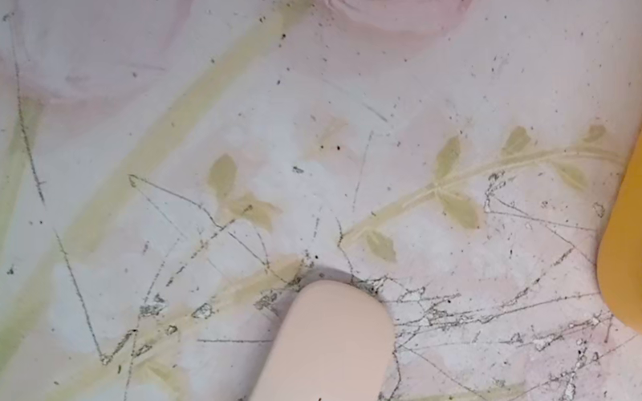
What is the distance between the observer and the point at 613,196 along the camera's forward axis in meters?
0.314

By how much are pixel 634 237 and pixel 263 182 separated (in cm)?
19.4

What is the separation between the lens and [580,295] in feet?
1.003

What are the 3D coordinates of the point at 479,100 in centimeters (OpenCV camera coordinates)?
(8.9, -5.3, 30.3)

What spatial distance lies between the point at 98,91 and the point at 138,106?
0.59 inches

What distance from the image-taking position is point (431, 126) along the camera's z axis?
298mm

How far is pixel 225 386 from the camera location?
0.903 feet

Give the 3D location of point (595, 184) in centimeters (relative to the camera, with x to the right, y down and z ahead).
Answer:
(17.0, -1.3, 31.2)

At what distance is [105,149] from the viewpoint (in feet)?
0.904

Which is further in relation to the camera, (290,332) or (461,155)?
(461,155)

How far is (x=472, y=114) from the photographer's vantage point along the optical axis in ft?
0.990

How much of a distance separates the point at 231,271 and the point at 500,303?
144 millimetres

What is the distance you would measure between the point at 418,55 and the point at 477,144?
54 millimetres

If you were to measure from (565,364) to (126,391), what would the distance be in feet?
0.767

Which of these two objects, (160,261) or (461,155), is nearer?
(160,261)

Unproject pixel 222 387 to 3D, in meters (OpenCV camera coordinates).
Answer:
(-0.044, 0.085, 0.275)

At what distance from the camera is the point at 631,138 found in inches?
12.51

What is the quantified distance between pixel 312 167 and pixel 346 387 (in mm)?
103

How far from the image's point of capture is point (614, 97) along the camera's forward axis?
1.041 ft

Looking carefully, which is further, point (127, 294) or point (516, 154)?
point (516, 154)

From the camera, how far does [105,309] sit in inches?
10.68
